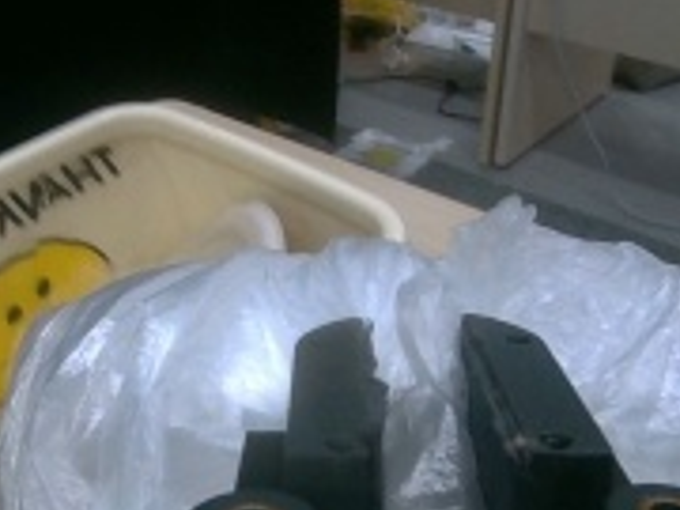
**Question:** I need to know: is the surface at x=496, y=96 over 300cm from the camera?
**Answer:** no

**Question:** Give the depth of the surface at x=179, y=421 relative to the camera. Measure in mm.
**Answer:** Roughly 129mm from the viewpoint.

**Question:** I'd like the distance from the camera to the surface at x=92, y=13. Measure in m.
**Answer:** It's roughly 1.492m from the lens.

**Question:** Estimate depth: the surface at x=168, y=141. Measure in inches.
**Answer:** 13.9in.

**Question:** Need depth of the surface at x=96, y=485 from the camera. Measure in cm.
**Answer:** I'd estimate 13.0cm.

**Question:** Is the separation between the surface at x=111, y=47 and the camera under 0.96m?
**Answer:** no

